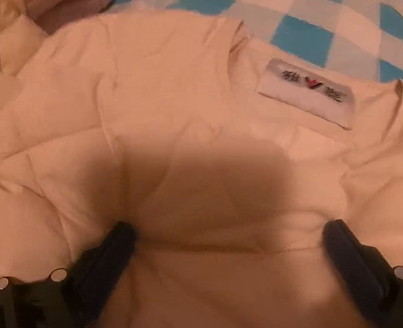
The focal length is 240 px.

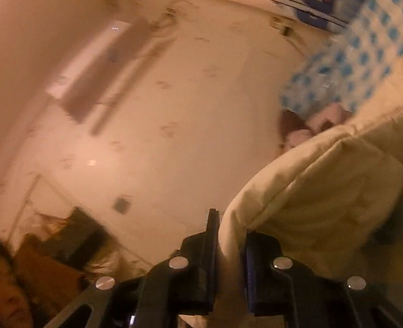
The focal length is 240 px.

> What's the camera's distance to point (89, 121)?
The camera is 1438 millimetres from point (89, 121).
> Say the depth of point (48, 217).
Around 1202 millimetres.
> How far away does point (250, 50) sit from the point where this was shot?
Approximately 1618 millimetres.
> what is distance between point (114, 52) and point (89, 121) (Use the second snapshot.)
Close to 511 millimetres.
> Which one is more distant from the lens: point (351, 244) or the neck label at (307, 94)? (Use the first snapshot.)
That would be the neck label at (307, 94).
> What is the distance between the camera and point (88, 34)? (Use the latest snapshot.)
About 1645 millimetres.
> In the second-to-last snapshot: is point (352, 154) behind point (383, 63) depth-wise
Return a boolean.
False
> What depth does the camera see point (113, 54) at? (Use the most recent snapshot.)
1462 millimetres from the camera.
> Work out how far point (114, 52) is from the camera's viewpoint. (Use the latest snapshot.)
The camera is 1459 millimetres from point (114, 52).
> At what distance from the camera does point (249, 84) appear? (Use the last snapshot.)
Depth: 1505 millimetres.
